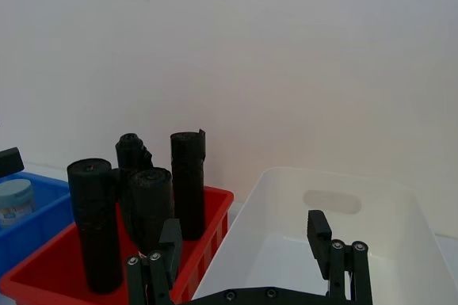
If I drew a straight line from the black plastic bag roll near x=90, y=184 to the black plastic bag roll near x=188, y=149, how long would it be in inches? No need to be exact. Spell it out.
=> Five inches
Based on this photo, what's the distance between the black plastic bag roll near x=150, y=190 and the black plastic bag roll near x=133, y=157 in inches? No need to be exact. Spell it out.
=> Five inches
